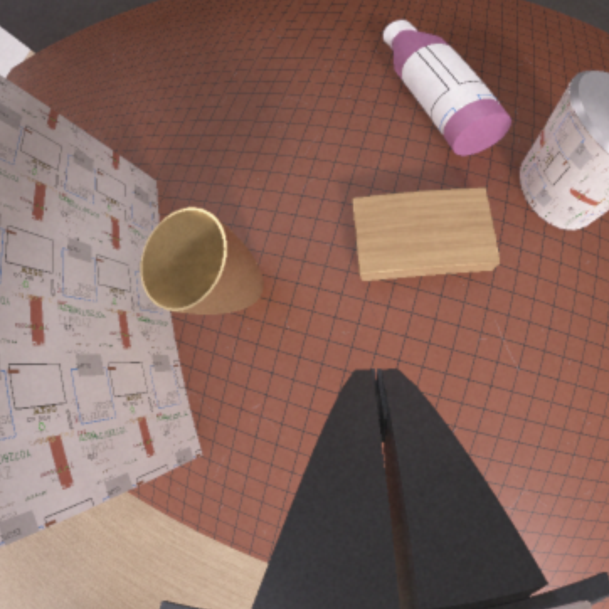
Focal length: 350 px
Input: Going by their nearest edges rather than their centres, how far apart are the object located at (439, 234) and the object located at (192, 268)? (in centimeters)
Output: 7 centimeters
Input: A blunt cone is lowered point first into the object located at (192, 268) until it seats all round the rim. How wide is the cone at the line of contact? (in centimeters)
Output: 6 centimeters
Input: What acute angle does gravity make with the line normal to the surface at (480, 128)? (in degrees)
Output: 89 degrees
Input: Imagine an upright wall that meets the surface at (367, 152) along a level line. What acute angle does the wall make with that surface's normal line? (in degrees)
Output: 0 degrees
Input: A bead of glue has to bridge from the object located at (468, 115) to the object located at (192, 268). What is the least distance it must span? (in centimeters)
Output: 16 centimeters
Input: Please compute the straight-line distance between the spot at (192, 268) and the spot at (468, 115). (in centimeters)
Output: 22 centimeters
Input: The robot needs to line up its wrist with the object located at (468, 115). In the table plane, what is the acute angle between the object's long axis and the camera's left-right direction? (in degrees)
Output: 67 degrees
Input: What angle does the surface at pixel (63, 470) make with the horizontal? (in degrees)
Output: 90 degrees
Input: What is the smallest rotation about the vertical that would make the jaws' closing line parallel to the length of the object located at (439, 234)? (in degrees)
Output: 4 degrees
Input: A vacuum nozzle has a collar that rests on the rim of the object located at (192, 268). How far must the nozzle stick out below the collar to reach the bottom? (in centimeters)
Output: 8 centimeters
